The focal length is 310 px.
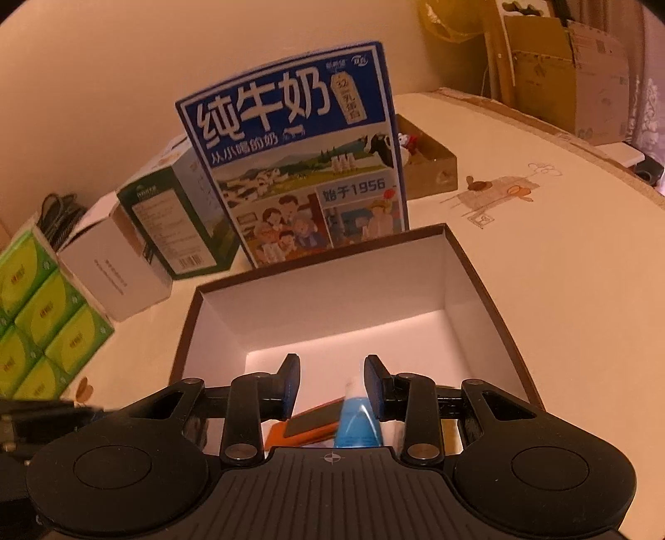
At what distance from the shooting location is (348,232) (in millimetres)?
406

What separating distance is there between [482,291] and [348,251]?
123mm

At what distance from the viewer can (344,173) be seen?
0.347 metres

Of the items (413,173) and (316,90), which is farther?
(413,173)

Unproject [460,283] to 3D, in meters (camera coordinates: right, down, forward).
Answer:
(0.113, -0.004, 0.255)

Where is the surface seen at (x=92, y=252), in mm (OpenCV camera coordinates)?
(-381, -58, 389)

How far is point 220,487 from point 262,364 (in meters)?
0.314

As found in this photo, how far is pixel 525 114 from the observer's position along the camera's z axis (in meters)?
0.703

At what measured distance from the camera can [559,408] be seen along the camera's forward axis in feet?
0.740

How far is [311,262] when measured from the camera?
0.923ft

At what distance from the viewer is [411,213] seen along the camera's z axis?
19.19 inches

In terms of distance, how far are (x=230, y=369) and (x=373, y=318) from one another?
0.165 meters

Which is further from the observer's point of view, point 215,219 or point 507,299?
point 215,219

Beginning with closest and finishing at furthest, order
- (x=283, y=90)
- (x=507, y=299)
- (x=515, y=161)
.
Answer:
1. (x=283, y=90)
2. (x=507, y=299)
3. (x=515, y=161)

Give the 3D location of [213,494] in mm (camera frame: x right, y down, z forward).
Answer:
(-21, 37, 44)

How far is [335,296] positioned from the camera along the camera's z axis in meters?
0.312

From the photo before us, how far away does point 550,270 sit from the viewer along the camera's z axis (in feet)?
1.113

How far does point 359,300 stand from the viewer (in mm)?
319

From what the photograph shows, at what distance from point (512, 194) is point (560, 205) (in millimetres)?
95

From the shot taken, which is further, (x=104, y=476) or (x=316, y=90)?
(x=316, y=90)

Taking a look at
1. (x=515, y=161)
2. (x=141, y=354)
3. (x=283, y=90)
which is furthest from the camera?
(x=515, y=161)

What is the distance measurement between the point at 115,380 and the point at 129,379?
35mm

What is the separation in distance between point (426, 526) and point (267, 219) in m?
0.379
